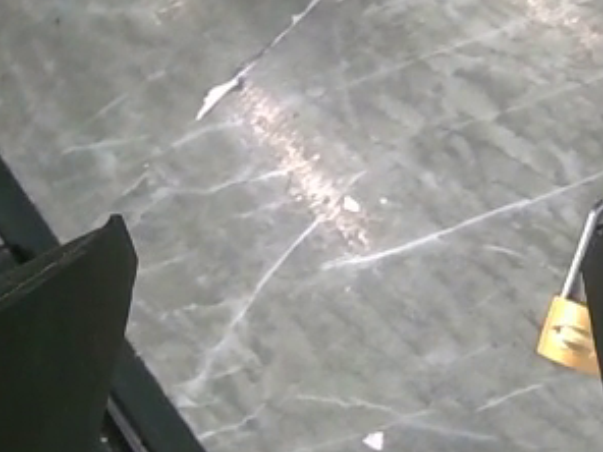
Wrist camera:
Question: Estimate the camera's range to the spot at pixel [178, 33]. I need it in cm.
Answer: 40.0

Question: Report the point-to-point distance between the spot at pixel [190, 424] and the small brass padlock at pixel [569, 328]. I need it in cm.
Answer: 18.8

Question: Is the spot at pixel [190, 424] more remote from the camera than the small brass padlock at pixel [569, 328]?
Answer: yes

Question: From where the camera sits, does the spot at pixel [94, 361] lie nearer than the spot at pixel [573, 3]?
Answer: yes

